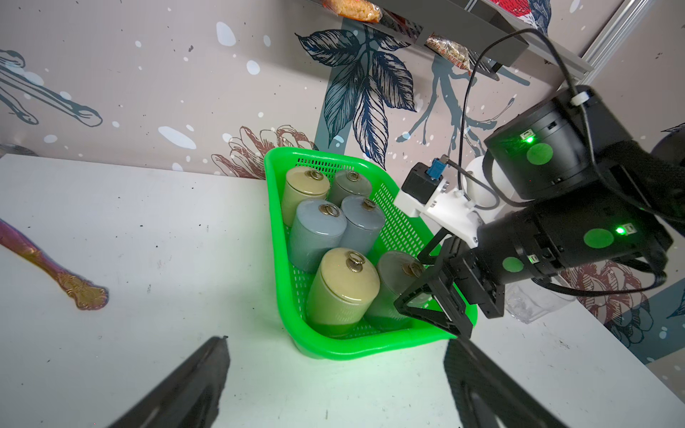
[request] Where's the green basket at 274,229 relative to the claw, left or right?
[reply] left
[request] Is the grey tea canister at 393,278 positioned less than 400 millimeters from the arm's fingertips? Reply YES or NO.
[reply] YES
[request] The purple-gold spoon at 55,274, left or right of the fingertips, and how much, in millimeters?
[reply] left by 327 millimeters
[request] In gripper-forward terms, how far away is the purple-gold spoon at 55,274 from the tips, in millimeters?
[reply] 153 millimeters
